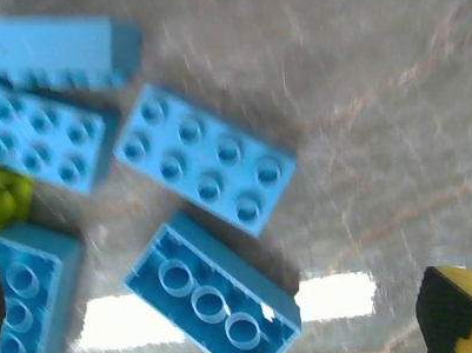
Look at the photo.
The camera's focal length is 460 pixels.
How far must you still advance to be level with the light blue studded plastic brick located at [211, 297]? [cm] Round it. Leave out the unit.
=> 7
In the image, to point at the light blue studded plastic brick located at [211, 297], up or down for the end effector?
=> down
